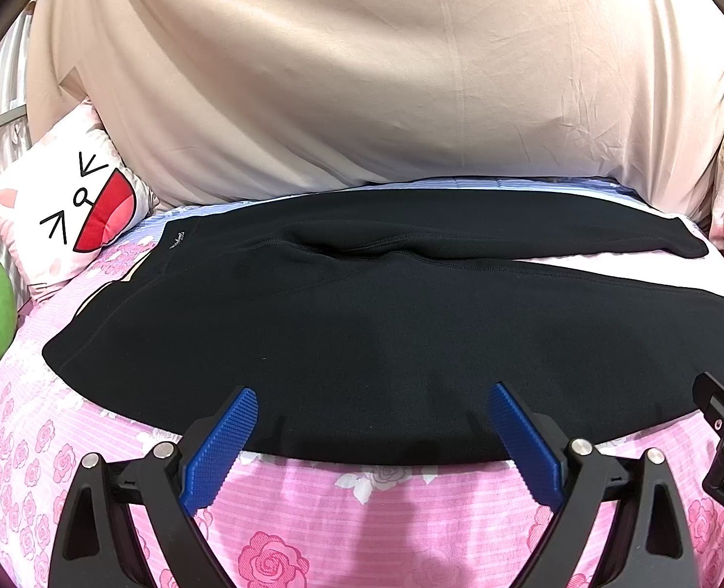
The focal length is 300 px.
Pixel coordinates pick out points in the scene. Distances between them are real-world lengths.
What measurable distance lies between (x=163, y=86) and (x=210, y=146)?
15.4 centimetres

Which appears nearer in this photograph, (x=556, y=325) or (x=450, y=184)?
(x=556, y=325)

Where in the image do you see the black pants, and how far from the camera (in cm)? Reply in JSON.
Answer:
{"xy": [373, 324], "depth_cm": 21.0}

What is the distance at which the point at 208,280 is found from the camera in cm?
26.5

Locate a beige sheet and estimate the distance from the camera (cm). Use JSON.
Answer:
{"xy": [397, 88], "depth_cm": 31.4}

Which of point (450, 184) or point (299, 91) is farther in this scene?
point (450, 184)

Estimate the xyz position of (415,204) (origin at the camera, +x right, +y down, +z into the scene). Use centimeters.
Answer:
(6.6, -11.2, 36.1)

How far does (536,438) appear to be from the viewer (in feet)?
0.237

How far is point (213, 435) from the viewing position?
0.079 meters

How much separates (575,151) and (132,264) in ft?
2.427

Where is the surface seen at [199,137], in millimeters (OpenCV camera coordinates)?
(-279, -268, 410)

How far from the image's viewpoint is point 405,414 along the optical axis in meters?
0.153

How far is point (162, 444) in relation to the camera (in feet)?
0.222

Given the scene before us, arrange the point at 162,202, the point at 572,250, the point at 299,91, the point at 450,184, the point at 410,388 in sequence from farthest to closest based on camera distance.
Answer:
the point at 162,202 → the point at 450,184 → the point at 299,91 → the point at 572,250 → the point at 410,388

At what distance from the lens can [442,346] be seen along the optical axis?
0.188m

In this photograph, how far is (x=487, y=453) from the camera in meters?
0.128

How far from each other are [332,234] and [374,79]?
0.216 m

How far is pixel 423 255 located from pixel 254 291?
156 mm

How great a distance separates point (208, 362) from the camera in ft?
0.630
